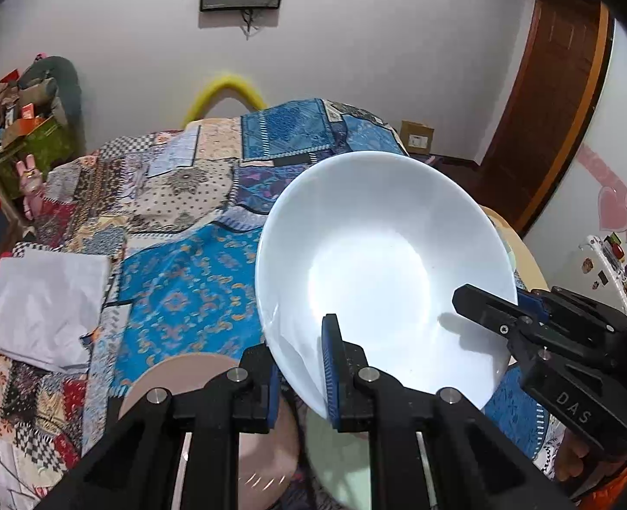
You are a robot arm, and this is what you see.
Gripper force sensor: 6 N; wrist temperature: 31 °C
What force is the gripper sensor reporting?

The gripper force sensor reads 6 N.

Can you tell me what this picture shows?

Black grippers are in front of a big white bowl, above a patchwork cloth with other dishes and a folded white cloth on it, in a room with a brown door.

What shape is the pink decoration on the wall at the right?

A heart

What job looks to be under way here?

Handling bowls

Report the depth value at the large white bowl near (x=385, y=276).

The depth of the large white bowl near (x=385, y=276) is 15.4 centimetres.

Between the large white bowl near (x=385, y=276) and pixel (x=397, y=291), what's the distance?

In the real scene, the large white bowl near (x=385, y=276) and pixel (x=397, y=291) are separated by 1.2 centimetres, point to point.

